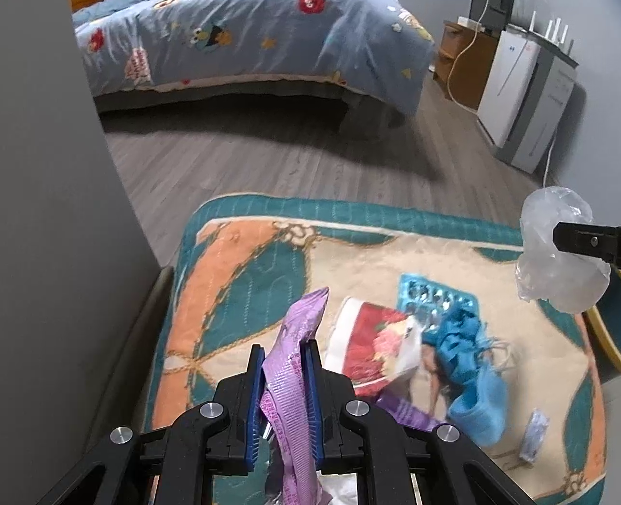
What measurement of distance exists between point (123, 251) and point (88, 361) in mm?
155

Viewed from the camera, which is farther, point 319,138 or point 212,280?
point 319,138

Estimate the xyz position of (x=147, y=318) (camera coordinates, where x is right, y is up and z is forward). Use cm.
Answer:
(-25.6, -10.0, 40.8)

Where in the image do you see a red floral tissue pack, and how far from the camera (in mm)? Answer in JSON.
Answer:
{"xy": [375, 342], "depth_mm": 228}

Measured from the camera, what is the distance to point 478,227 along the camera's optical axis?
0.34m

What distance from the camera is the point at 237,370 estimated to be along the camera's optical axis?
22.1cm

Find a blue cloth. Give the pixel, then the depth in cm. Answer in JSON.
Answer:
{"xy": [474, 381], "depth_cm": 20.5}

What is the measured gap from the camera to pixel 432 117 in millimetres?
1202

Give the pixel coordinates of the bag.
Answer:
(561, 255)

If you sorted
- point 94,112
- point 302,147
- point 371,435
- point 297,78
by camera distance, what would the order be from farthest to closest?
1. point 302,147
2. point 297,78
3. point 94,112
4. point 371,435

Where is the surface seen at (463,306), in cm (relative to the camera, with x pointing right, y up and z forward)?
(16.0, -5.2, 27.5)

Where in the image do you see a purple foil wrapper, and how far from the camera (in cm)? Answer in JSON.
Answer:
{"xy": [293, 395], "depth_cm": 8.7}

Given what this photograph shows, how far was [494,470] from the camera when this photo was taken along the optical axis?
44mm

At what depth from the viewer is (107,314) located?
1.041 feet

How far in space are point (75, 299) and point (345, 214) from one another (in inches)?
12.84

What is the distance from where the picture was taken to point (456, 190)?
0.83 metres

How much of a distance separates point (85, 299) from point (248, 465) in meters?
0.33

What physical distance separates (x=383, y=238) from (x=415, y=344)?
14.0 cm

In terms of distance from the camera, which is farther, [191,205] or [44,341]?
[191,205]

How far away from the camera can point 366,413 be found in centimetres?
6.8

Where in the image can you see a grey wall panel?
(5, 250)

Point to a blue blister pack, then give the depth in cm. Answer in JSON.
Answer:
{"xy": [435, 301], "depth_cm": 27.5}

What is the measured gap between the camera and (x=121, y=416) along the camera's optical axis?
329mm
